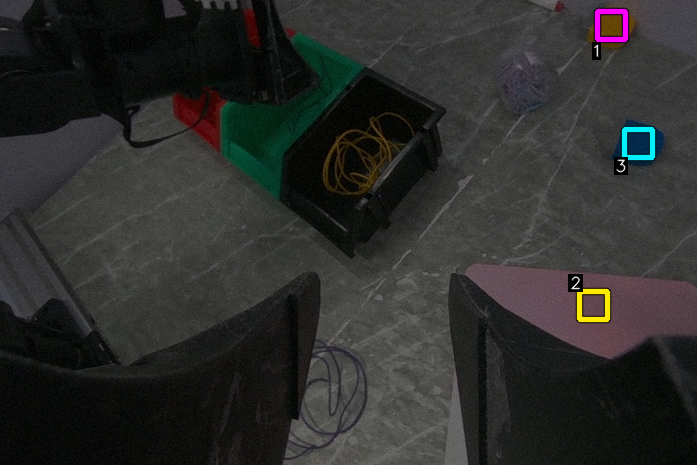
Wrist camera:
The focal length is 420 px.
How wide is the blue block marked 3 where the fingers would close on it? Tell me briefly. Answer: About 2.0 in.
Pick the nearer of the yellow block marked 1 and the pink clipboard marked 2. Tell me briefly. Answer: The pink clipboard, by the look of it.
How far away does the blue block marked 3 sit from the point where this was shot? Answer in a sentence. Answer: That's 17.2 in.
